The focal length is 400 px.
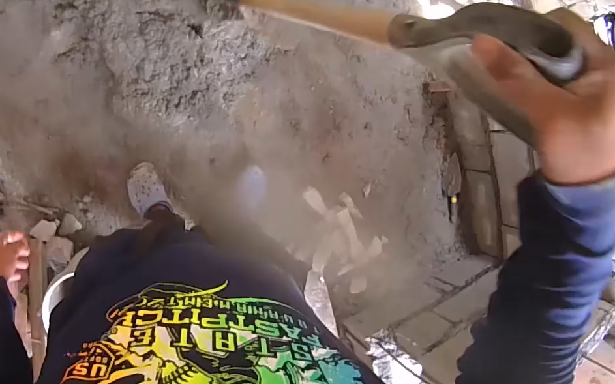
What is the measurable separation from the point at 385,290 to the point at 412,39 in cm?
148.9

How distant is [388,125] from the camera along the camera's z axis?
1.616m

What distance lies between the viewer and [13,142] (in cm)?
108.9

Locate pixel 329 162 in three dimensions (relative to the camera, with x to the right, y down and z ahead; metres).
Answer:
(0.087, -0.112, 1.544)

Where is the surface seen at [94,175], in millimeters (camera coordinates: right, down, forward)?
(-722, -61, 1237)

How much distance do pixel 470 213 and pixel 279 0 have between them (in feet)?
5.174

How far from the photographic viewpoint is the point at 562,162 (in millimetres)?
192

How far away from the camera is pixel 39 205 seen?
1.145m

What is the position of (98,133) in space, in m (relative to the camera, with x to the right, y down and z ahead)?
(-0.697, -0.206, 1.216)

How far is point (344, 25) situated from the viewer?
19.04 inches

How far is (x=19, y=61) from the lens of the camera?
3.503 ft

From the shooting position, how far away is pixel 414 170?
66.82 inches

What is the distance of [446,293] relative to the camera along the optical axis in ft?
5.098

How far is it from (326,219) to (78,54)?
3.540ft

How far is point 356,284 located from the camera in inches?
64.49
